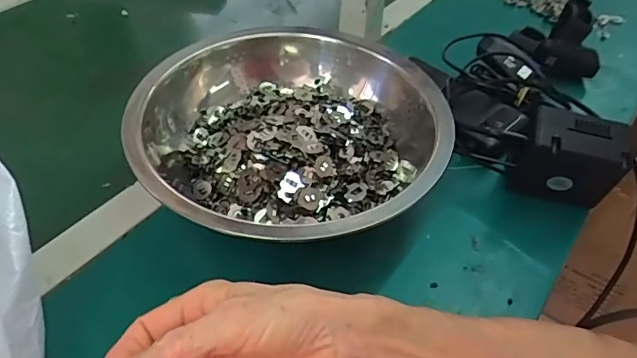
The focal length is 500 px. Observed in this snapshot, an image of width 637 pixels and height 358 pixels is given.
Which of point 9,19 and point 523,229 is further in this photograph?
point 9,19

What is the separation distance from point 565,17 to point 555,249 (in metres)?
0.306

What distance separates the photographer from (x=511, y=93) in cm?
52.7

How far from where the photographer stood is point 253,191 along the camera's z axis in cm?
38.7

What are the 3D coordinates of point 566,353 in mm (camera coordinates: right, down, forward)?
(152, 107, 305)

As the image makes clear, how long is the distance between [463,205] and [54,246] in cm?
34.3

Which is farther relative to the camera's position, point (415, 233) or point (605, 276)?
point (605, 276)

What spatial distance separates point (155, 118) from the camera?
44.9cm

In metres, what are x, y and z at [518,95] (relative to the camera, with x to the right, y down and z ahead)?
(0.212, -0.089, 0.528)

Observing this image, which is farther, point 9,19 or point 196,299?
point 9,19

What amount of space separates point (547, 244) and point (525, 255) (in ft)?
0.096

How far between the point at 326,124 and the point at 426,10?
14.60 inches

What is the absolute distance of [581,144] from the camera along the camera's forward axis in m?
0.398

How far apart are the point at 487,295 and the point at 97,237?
310 millimetres

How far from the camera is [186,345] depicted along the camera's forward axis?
9.84 inches

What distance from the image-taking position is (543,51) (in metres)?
0.565

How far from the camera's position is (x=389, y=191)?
42.0cm

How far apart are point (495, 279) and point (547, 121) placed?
13.7 centimetres

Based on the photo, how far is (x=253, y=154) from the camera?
399mm

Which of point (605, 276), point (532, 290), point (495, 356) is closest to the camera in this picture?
point (495, 356)

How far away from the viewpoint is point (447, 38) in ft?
2.410

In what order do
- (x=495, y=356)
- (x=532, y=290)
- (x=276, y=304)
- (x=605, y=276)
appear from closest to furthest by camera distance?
(x=276, y=304) < (x=495, y=356) < (x=532, y=290) < (x=605, y=276)

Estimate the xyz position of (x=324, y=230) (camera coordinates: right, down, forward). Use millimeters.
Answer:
(4, 34, 333)
